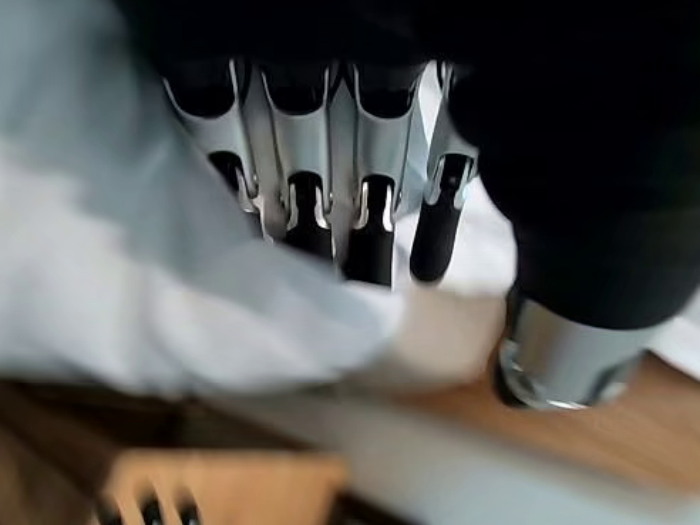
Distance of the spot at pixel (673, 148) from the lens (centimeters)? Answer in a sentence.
From the viewpoint of this photo, the spot at pixel (673, 148) is 7.5 centimeters away.
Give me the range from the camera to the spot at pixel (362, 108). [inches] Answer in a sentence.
The depth of the spot at pixel (362, 108) is 3.9 inches.
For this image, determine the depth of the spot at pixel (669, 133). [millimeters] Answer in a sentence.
In this image, the depth of the spot at pixel (669, 133) is roughly 79 millimeters.
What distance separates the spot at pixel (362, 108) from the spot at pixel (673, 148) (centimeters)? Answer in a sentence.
Measured in 3D, the distance from the spot at pixel (362, 108) to the spot at pixel (673, 148) is 5.9 centimeters.
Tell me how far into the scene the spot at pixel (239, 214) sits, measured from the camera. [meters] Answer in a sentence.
The spot at pixel (239, 214) lies at roughly 0.132 meters from the camera.
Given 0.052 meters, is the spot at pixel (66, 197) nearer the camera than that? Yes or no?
no
